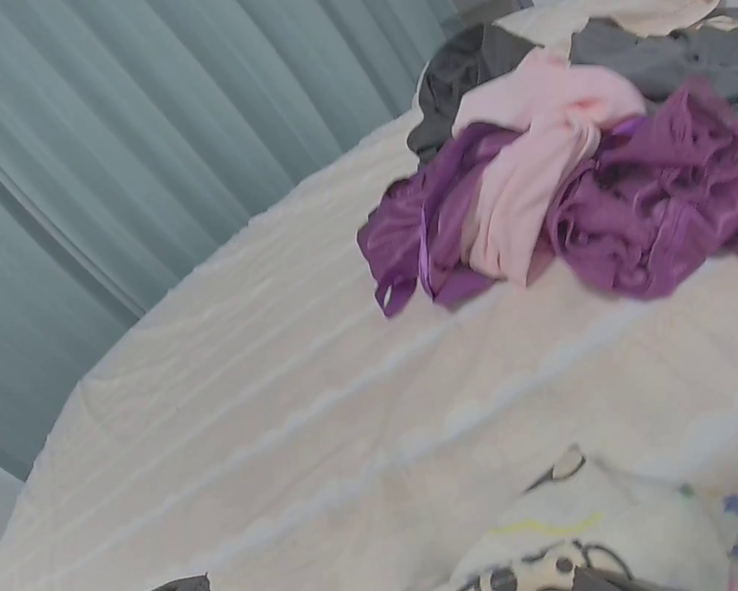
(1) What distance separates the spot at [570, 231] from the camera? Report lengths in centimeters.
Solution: 19.2
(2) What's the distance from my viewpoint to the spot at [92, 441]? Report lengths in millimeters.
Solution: 569
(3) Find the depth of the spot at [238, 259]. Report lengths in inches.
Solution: 31.7
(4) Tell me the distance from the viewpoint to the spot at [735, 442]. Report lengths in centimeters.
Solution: 10.2
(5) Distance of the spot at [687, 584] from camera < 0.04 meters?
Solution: no
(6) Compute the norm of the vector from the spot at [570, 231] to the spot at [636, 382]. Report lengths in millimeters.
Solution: 86
